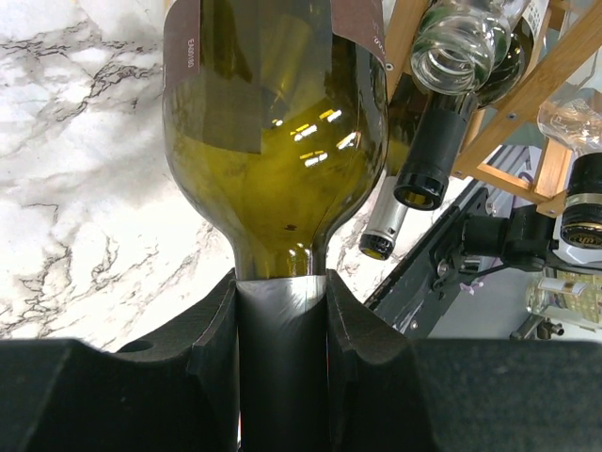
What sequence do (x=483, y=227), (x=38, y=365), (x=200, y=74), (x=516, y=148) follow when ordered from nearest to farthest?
1. (x=38, y=365)
2. (x=200, y=74)
3. (x=483, y=227)
4. (x=516, y=148)

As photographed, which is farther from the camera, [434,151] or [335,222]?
[434,151]

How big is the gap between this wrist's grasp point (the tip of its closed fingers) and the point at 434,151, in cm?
12.3

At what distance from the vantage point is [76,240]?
0.232 metres

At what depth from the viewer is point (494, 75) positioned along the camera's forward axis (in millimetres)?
223

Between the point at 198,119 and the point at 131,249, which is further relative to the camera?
the point at 131,249

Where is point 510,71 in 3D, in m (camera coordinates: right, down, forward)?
(0.124, -0.096, 0.220)

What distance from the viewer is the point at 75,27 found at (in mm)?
221

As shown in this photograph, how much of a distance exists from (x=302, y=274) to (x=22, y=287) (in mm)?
196

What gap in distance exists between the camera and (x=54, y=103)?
0.217m

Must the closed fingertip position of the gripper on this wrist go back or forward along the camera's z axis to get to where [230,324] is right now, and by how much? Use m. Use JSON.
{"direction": "back", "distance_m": 0.044}

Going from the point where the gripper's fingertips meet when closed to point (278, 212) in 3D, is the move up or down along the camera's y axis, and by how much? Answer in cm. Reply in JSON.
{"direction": "up", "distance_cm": 2.4}

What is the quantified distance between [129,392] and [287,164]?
0.228 feet

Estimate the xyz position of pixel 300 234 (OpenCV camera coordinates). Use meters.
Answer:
(-0.001, 0.001, 0.111)

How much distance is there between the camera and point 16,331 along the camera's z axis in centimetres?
21.5

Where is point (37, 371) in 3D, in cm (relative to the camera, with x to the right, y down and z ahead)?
(-2.5, 1.3, 3.4)

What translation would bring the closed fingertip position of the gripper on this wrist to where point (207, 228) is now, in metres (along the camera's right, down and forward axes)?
(-0.070, -0.021, 0.144)

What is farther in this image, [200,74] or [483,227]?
[483,227]

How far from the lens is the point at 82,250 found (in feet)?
0.769

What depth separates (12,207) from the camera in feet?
0.685

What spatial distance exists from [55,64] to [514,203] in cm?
76.7

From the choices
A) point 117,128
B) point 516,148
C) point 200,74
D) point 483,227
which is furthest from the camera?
point 516,148

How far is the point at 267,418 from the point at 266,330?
25 mm

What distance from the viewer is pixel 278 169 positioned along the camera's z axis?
10.2 centimetres

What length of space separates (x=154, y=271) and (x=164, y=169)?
75 mm

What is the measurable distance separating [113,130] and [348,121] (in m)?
0.196

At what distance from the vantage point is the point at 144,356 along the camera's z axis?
6.4cm
